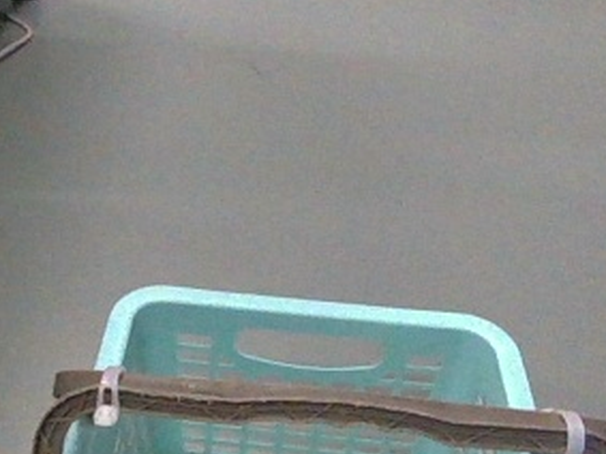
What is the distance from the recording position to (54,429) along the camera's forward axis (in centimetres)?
39.9

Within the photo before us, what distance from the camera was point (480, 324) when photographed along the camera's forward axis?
644 mm

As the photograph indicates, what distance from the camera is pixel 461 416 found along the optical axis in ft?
1.314

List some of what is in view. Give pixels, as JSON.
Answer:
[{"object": "basket", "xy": [290, 335]}]

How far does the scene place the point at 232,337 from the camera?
64.5cm
